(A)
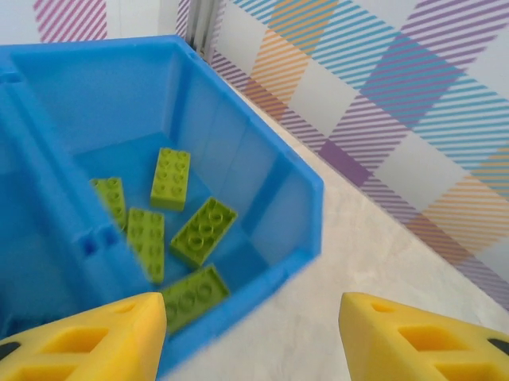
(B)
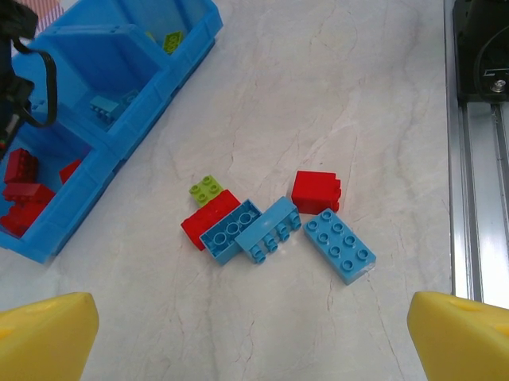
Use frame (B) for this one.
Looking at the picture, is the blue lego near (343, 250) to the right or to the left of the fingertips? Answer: right
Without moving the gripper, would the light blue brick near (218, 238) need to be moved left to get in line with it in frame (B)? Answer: No.
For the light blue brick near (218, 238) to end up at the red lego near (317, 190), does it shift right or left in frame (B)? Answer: right
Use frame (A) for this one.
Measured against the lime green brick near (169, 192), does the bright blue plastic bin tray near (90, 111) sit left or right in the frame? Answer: left
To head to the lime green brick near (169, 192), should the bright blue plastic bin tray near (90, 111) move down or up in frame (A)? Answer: down
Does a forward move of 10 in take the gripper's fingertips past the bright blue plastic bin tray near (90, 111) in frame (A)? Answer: Yes.
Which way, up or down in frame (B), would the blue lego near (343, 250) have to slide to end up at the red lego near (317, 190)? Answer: up
